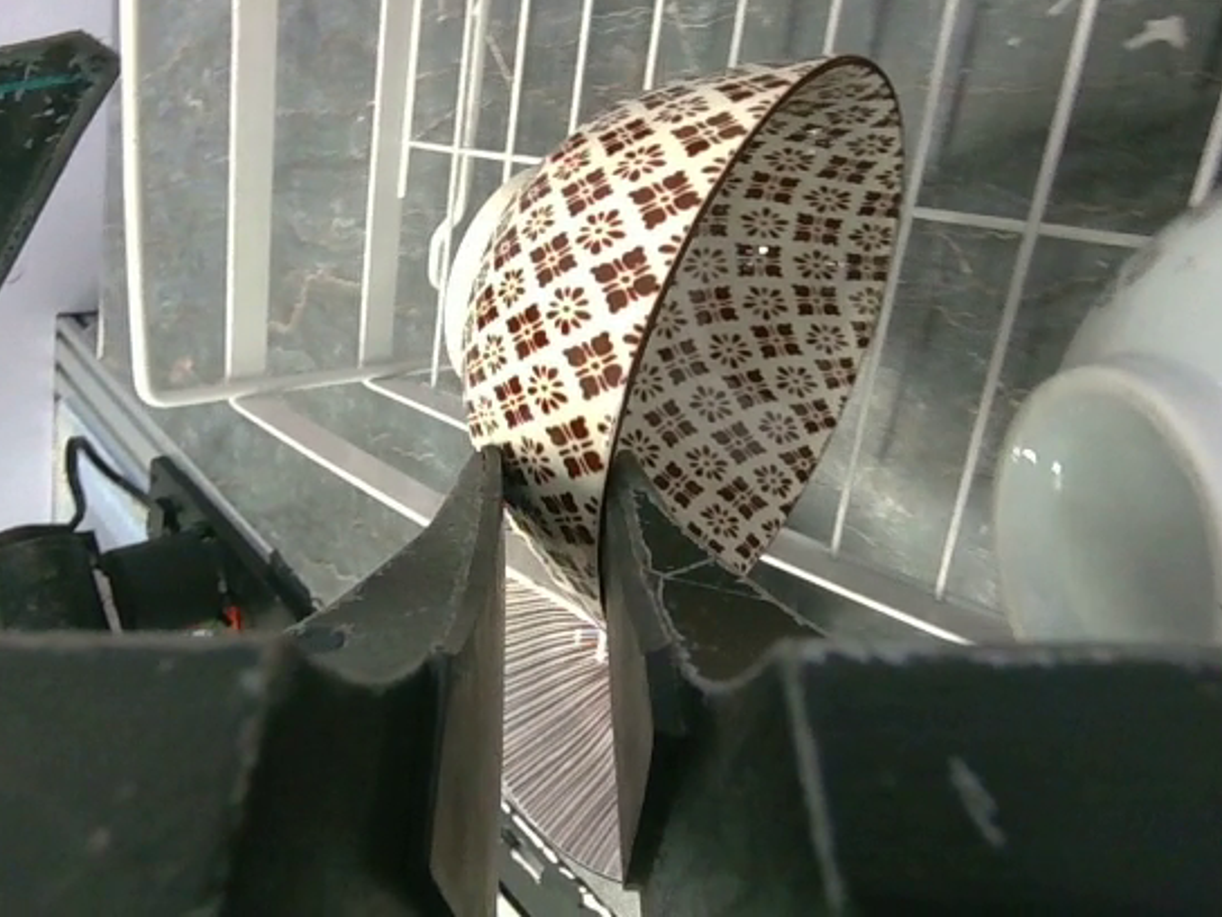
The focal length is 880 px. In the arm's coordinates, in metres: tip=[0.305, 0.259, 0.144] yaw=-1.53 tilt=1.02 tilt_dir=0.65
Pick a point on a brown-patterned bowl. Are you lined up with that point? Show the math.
Brown-patterned bowl: pixel (675, 248)
Where the gripper would land if lowered vertically: (777, 426)
Error right in the image ≈ 0.031 m, after correcting for the viewing angle (in raw pixels, the point is left of the landing spot)
Error up in the image ≈ 0.038 m
Image right, in the arm's axes = (cos(yaw), sin(yaw)) = (cos(-1.53), sin(-1.53)) = (0.041, -0.999)
Image up, in the arm's axes = (-sin(yaw), cos(yaw)) = (0.999, 0.041)
Move = error right × image right + error up × image up = 0.031 × (0.041, -0.999) + 0.038 × (0.999, 0.041) = (0.039, -0.029) m
Goal = tip + move = (0.305, 0.259) + (0.039, -0.029) = (0.344, 0.230) m
Length of the move = √(0.039² + (-0.029)²) = 0.049 m
Lined up (within 0.02 m)? 0.049 ≥ 0.02, so no
